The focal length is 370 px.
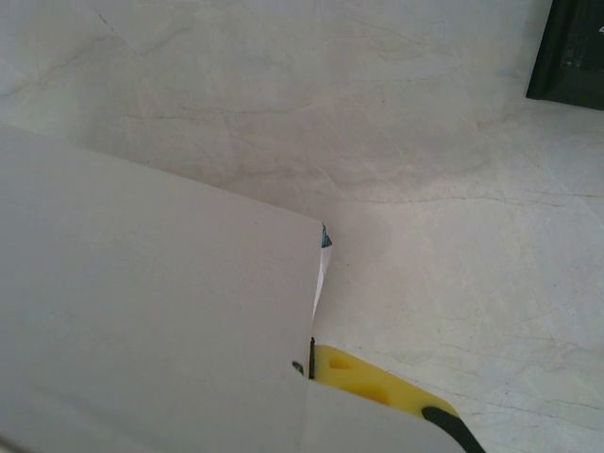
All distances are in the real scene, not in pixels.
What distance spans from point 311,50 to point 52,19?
0.200 m

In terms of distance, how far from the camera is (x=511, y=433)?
0.693ft

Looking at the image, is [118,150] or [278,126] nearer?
[278,126]

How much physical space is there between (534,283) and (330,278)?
0.117 meters

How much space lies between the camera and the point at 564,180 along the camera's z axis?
21.0 centimetres

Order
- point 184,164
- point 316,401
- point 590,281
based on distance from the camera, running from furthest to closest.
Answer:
point 184,164, point 590,281, point 316,401

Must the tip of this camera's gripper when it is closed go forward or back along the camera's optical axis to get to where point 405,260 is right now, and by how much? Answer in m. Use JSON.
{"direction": "forward", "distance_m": 0.132}

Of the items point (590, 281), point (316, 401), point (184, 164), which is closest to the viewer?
point (316, 401)

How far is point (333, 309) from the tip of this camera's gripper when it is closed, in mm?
141

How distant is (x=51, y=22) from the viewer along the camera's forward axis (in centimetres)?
27.4

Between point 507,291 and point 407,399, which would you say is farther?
point 507,291

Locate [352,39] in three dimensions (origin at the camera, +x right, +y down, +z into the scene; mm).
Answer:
(35, -120, 234)

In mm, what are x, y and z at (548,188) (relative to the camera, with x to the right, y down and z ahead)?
(145, -23, 211)

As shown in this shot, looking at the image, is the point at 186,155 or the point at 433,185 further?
the point at 186,155

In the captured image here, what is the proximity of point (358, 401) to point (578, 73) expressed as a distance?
19.4 centimetres

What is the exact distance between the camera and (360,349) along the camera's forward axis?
0.747 ft

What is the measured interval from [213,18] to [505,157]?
209 mm

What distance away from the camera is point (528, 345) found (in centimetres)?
21.1

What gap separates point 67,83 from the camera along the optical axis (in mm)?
270

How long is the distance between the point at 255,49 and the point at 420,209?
0.150 m

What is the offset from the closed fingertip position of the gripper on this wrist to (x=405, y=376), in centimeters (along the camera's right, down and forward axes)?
(6.3, 5.4, 13.0)

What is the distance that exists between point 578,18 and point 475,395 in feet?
0.671

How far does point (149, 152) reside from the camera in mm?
257

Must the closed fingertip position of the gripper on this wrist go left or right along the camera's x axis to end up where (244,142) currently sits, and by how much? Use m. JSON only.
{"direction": "left", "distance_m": 0.036}

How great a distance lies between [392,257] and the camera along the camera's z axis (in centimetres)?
22.6

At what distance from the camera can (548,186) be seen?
211 millimetres

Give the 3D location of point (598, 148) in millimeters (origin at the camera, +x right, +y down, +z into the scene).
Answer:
(170, -45, 207)
